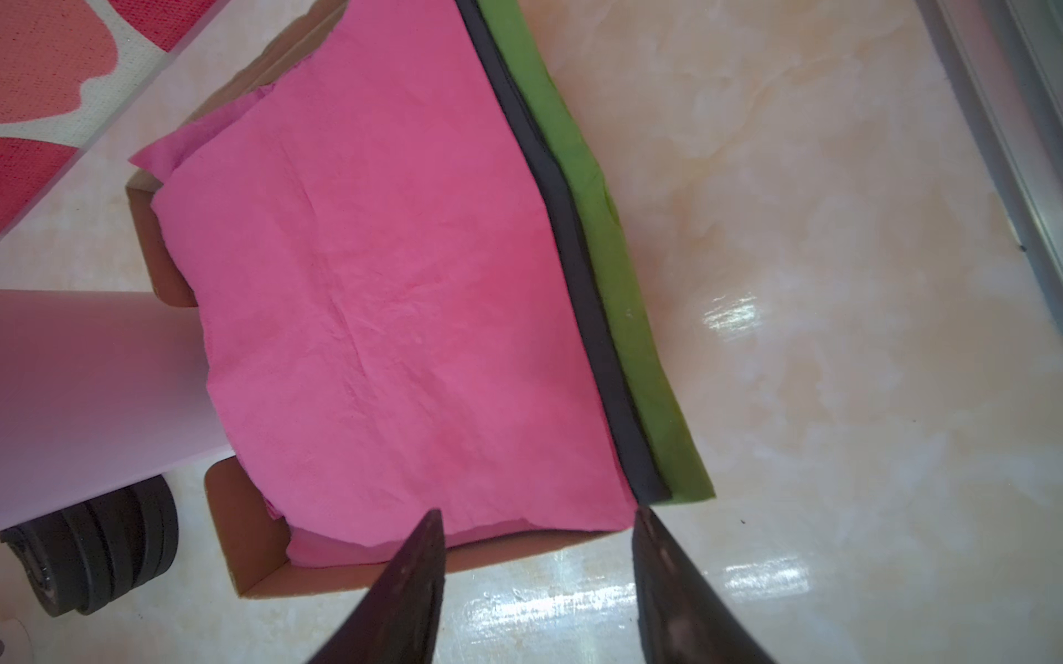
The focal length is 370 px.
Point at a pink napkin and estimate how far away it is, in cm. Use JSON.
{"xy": [349, 201], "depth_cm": 14.9}
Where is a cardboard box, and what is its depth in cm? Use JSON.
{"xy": [252, 538], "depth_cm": 18.3}
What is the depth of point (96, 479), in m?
0.18
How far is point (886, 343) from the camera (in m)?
0.14
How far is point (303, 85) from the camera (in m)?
0.15
